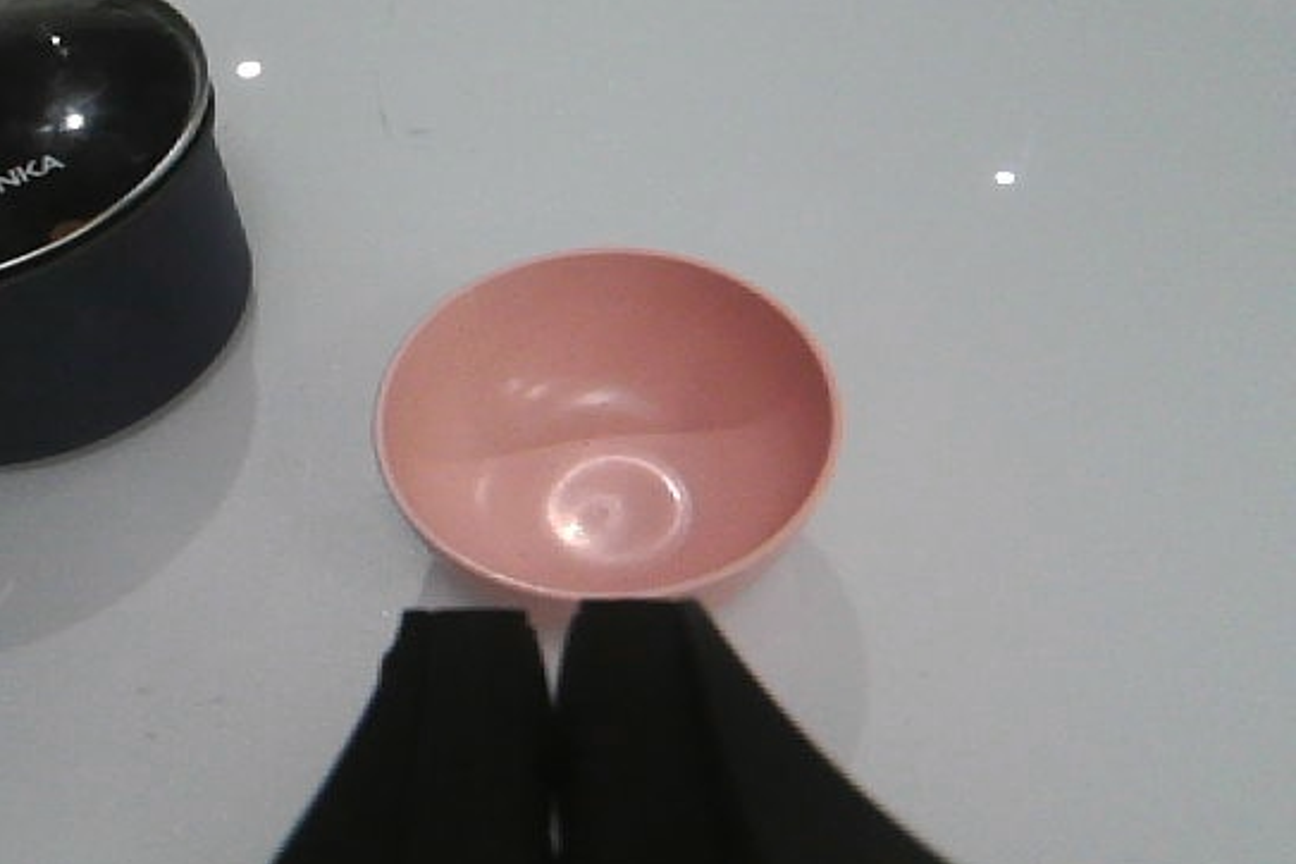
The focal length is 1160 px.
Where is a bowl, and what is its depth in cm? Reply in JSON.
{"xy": [609, 423], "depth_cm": 40.8}
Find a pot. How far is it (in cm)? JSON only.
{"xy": [79, 223], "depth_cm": 40.0}
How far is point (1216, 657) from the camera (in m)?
0.344
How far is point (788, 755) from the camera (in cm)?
8.8
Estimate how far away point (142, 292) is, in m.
0.398
